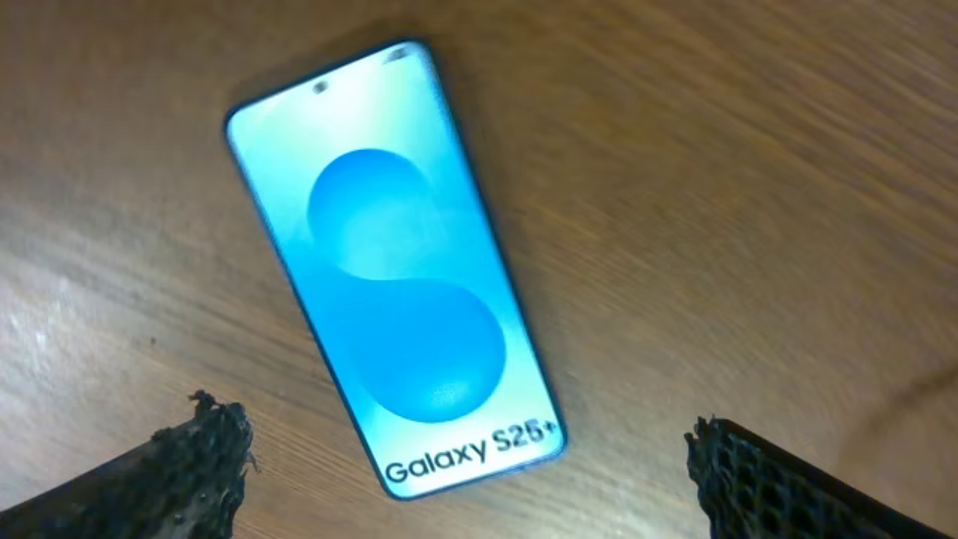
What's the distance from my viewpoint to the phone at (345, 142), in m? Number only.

0.163

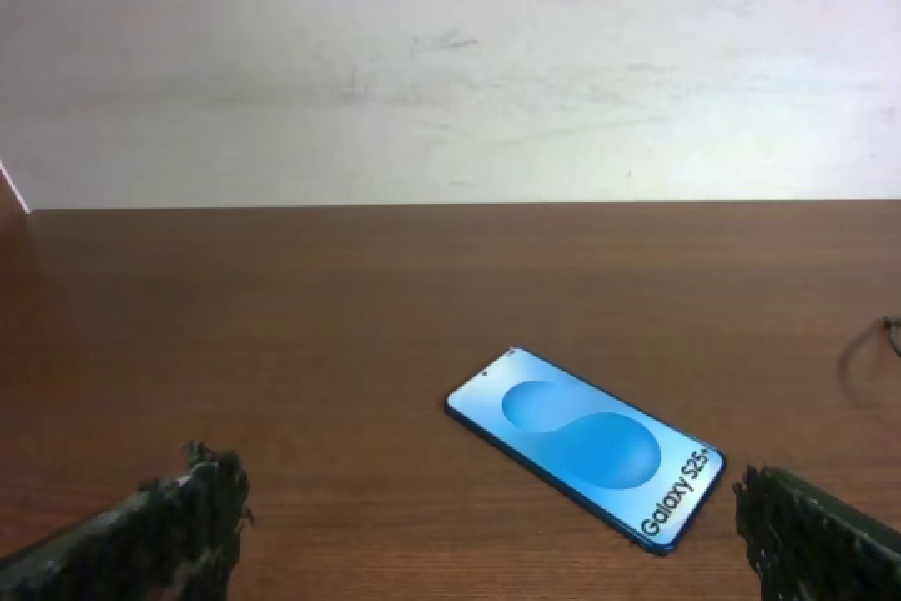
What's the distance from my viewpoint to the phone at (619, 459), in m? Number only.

0.304

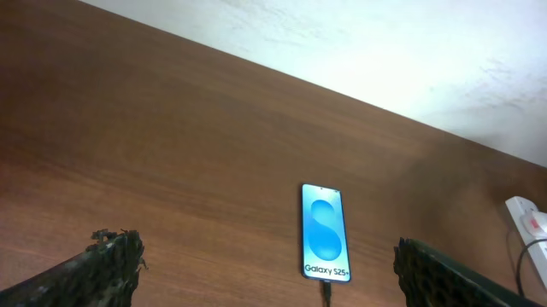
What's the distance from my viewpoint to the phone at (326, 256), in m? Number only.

0.415

